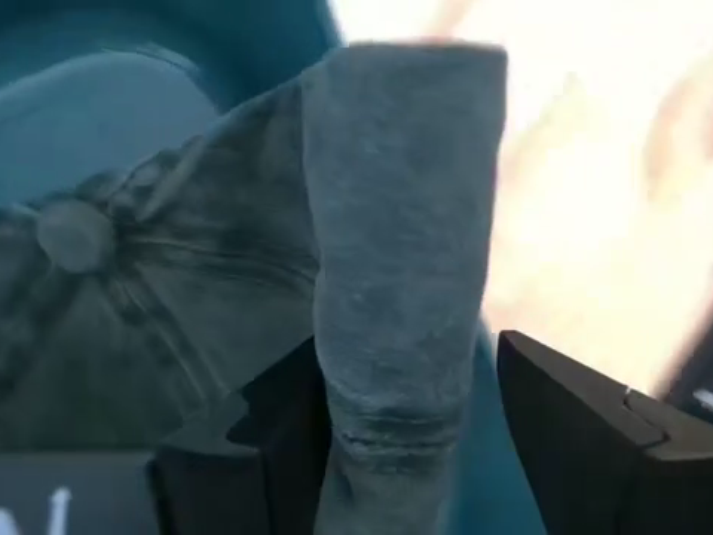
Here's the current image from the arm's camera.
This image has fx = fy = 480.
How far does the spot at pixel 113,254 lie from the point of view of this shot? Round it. 14 cm
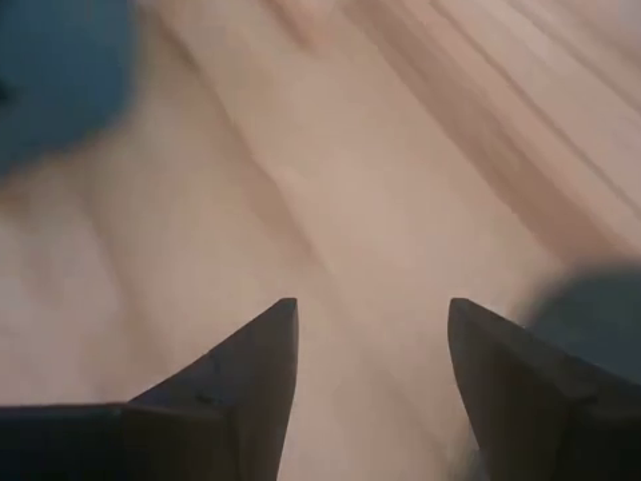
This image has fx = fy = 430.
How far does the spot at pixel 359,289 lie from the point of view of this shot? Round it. 27 cm
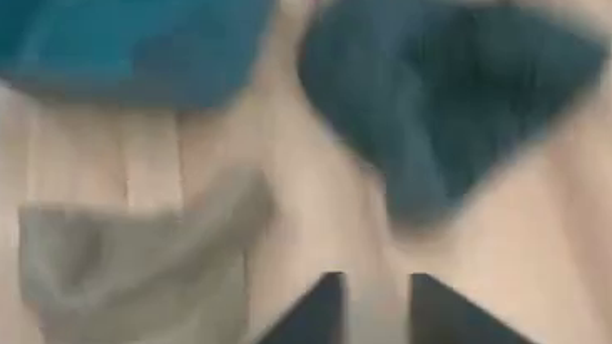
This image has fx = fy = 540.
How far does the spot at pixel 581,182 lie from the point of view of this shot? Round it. 34 cm
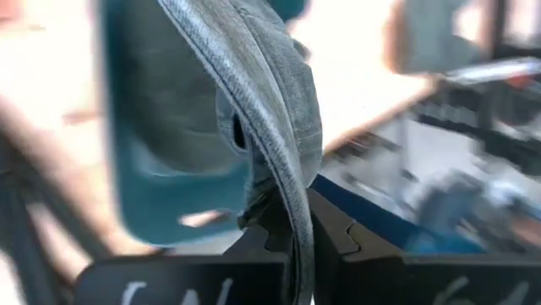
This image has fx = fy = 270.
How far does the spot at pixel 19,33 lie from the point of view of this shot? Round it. 26 cm
